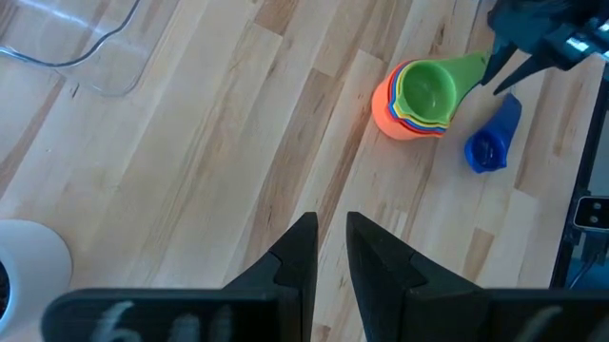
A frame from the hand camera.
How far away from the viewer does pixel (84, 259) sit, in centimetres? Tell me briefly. Seen from the camera, pixel (84, 259) lies at a depth of 29.9 centimetres.
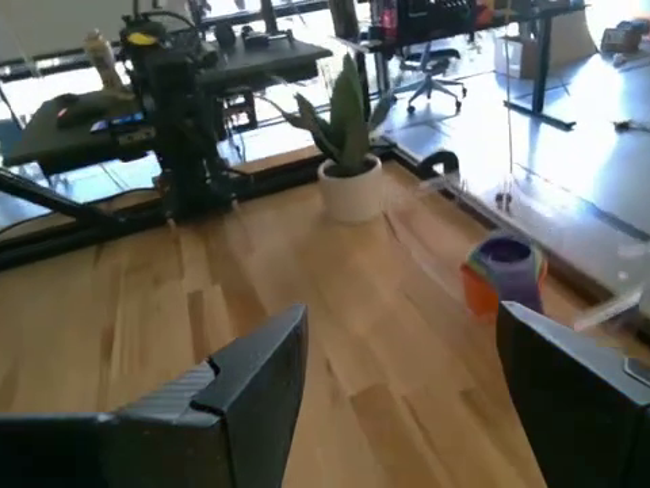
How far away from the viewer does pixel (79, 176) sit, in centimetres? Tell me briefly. Seen from the camera, pixel (79, 176) lies at a depth of 102.9 centimetres.
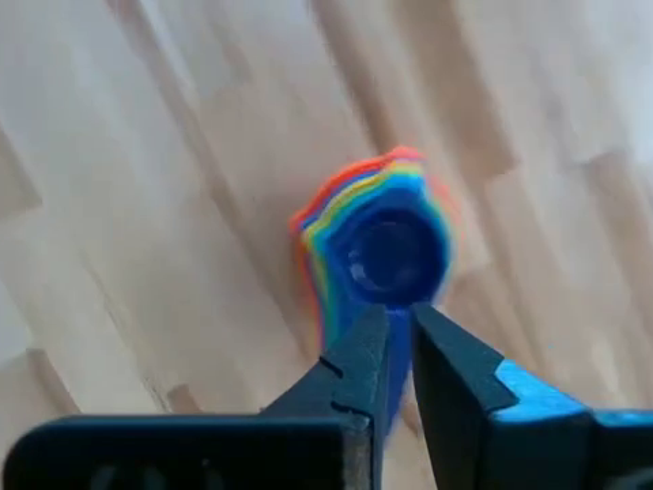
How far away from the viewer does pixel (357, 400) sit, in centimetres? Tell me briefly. Seen from the camera, pixel (357, 400) lies at a depth of 6.1 centimetres.
